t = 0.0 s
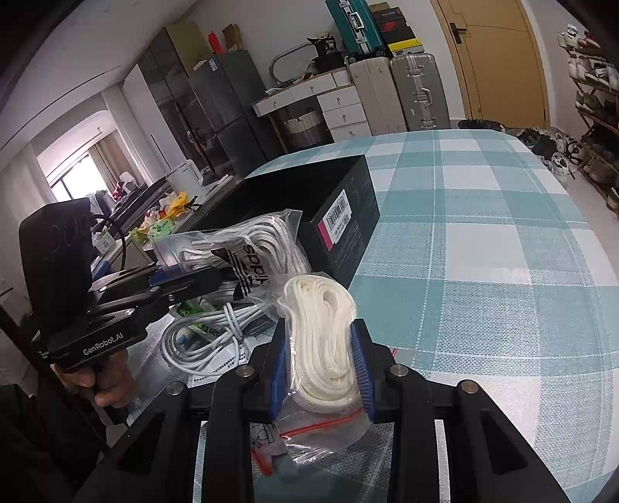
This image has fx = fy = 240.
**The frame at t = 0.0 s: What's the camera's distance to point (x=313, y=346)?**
I'd estimate 10.1 cm.

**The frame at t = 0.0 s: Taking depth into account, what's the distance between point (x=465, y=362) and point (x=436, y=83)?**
Around 184.6 cm, point to point.

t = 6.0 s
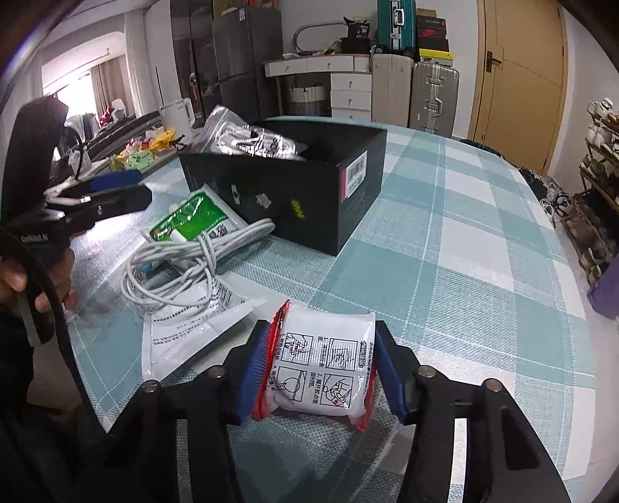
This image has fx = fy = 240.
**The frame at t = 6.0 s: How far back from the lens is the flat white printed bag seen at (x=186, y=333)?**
Its depth is about 11.5 cm.

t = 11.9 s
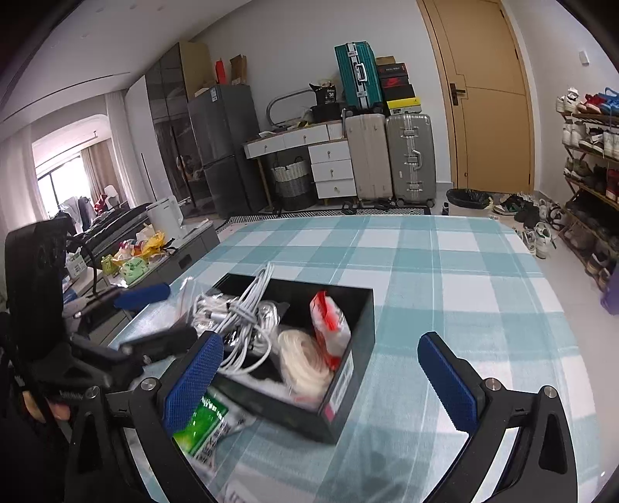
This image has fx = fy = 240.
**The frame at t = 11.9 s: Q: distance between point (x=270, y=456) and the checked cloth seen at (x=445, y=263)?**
Looks like 34.0 cm.

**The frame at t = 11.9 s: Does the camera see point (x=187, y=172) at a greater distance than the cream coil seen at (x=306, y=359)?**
Yes.

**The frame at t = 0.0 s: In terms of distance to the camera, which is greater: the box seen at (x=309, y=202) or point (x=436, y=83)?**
Point (x=436, y=83) is more distant.

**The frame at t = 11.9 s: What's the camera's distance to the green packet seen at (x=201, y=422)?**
About 15.5 cm.

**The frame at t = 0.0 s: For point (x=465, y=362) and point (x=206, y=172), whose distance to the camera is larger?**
Point (x=206, y=172) is more distant.

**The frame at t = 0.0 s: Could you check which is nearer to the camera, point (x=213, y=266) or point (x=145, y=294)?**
The closer one is point (x=145, y=294).

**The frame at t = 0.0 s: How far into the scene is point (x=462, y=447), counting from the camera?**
Close to 4.5 cm.

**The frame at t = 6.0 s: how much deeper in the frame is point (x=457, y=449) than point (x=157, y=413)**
Depth difference is 3.2 cm.

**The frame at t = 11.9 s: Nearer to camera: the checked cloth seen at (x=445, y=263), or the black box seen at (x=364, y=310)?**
The black box, I think.

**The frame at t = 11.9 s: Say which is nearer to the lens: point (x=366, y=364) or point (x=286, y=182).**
Point (x=366, y=364) is nearer the lens.

